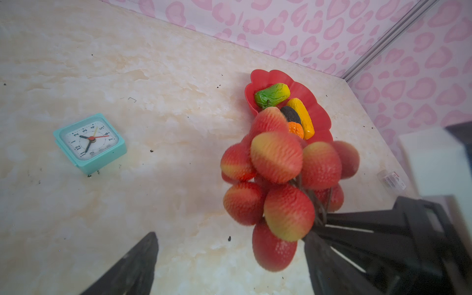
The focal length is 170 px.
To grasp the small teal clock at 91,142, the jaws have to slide left.
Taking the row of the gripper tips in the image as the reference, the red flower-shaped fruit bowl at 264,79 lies above it.
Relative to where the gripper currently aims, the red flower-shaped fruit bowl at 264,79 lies 10 centimetres to the right and 4 centimetres up.
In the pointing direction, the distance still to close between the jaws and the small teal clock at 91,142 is 14 centimetres.
